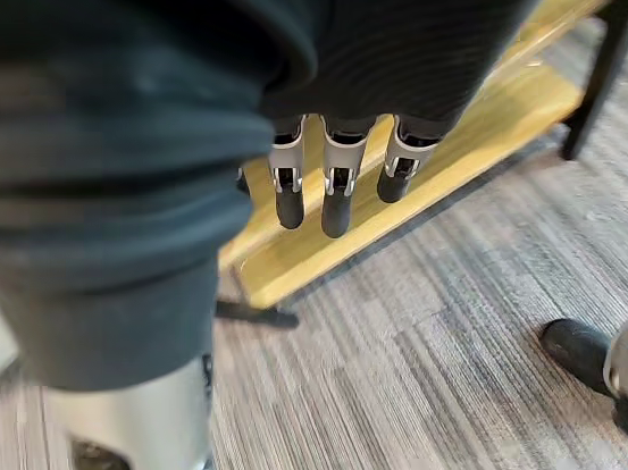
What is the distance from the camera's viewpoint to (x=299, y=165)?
5.40 inches

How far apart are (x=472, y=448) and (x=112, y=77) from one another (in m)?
0.57

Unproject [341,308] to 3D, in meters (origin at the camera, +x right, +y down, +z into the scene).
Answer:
(0.046, 0.124, 0.576)

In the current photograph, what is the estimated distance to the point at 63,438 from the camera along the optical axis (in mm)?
731

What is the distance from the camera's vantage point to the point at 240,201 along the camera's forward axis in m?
0.06

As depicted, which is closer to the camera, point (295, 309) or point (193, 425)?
point (193, 425)

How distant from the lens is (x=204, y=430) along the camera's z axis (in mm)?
65

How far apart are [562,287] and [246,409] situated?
0.53m

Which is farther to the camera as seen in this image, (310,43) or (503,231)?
(503,231)

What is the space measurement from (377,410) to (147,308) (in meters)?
0.54

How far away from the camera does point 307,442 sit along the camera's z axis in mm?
539

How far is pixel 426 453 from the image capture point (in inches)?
18.69

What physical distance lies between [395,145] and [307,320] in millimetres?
495

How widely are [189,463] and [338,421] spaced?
0.53m

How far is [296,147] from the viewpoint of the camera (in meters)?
0.12

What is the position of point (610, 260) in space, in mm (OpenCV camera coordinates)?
(397, 34, 457)

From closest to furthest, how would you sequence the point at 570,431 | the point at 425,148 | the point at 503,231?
the point at 425,148 < the point at 570,431 < the point at 503,231

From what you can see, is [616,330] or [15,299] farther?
[616,330]

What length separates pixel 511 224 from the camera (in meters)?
0.51

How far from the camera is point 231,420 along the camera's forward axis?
0.60 m

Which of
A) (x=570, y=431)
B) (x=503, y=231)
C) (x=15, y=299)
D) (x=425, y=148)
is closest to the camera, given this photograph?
(x=15, y=299)

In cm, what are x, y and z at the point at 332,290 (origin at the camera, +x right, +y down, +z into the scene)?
(3.2, 9.6, 59.2)
